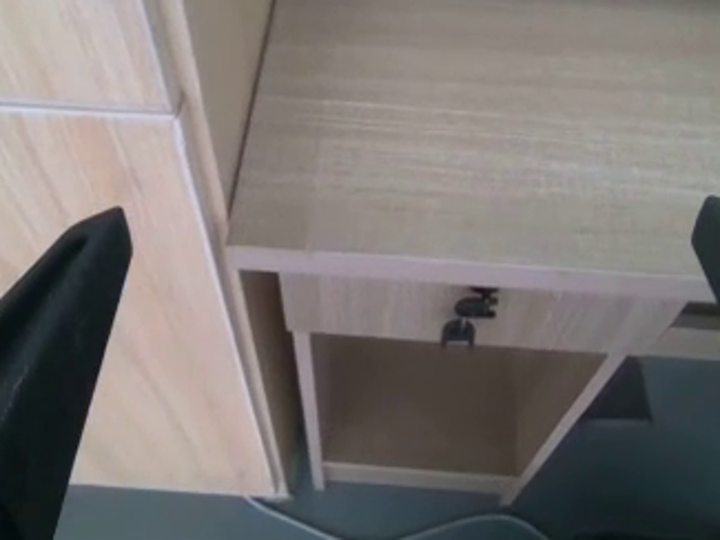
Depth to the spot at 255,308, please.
54.8 centimeters
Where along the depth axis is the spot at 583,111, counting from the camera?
50.9 centimeters
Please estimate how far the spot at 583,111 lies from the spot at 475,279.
15.4 centimeters
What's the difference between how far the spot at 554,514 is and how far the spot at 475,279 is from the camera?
56.8 centimeters
